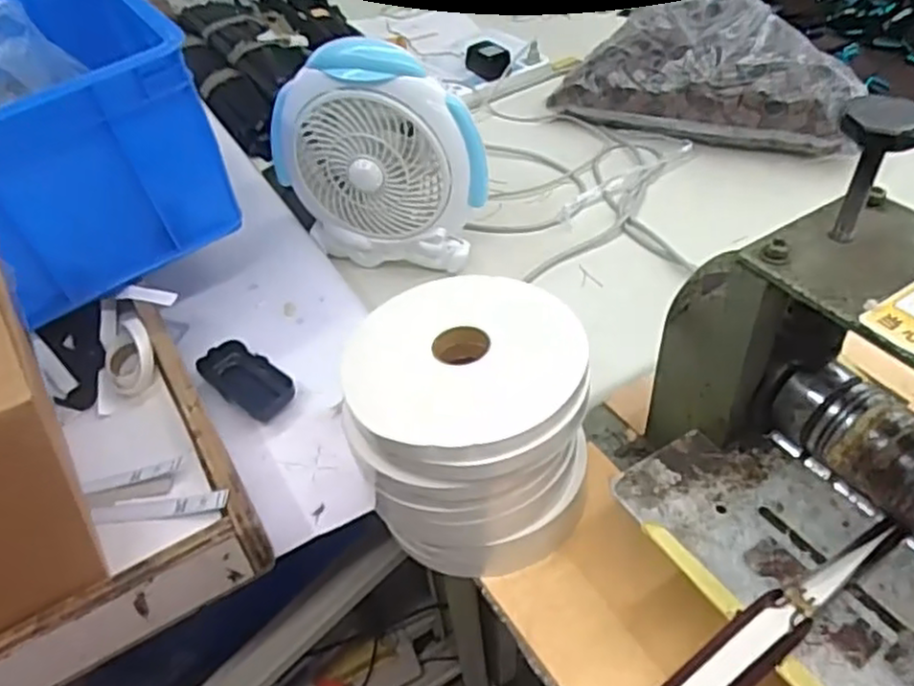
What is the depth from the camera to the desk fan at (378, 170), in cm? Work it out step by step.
Edges: (375, 39), (375, 267)
Actual size parallel to the image plane ≈ 26.4 cm
Apparent size = 267 - 39 = 228 px
Focal length ≈ 720 px
Distance = focal length · actual size / apparent size = 720 · 26.4 / 228 = 83.4 cm
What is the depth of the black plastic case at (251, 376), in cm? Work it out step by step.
Edges: (209, 349), (284, 409)
Actual size parallel to the image plane ≈ 9.3 cm
Apparent size = √((284 - 209)² + (409 - 349)²) = 96 px
Distance = focal length · actual size / apparent size = 720 · 9.3 / 96 = 69.8 cm
